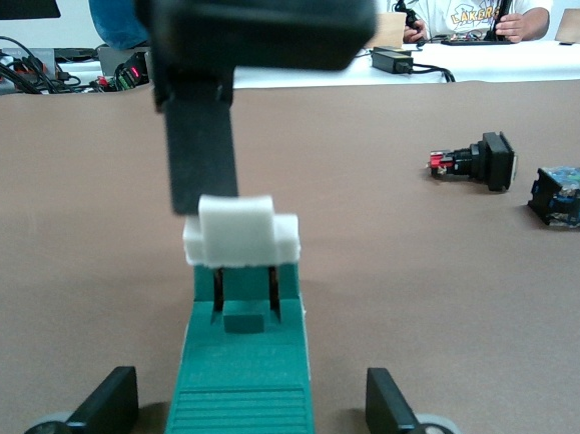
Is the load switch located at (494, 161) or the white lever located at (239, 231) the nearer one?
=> white lever
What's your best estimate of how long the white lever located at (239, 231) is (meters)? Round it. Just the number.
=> 0.04
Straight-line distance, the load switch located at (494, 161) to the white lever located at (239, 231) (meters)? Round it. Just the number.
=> 0.25
